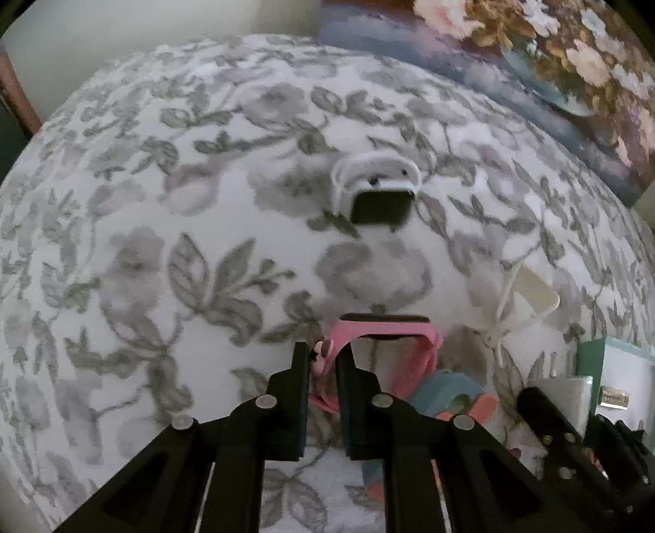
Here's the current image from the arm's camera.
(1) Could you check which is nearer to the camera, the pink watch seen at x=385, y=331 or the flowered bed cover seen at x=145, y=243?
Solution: The pink watch
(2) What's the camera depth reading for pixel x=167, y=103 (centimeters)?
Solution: Roughly 21.0cm
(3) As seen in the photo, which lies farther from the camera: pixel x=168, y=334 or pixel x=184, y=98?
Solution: Pixel x=184, y=98
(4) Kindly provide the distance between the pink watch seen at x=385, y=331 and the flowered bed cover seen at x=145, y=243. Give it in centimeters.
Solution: Roughly 15.7cm
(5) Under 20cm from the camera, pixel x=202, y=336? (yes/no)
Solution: Yes
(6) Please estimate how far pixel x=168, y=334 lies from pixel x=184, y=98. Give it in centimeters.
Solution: Roughly 24.0cm
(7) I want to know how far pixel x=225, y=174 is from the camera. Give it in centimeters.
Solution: Roughly 17.0cm
